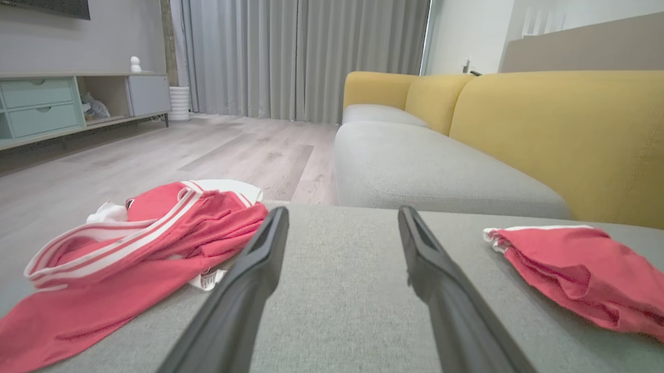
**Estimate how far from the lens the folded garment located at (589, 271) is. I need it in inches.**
Approximately 8.5 inches.

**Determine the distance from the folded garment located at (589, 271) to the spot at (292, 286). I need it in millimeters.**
About 264 millimeters apart.

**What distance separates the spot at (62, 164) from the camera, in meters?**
Looks like 1.610 meters.

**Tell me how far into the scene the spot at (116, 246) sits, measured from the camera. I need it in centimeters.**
23.6 centimeters, roughly.

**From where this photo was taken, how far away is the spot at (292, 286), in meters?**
Depth: 0.270 meters.

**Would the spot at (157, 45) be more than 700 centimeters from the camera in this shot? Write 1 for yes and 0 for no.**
0

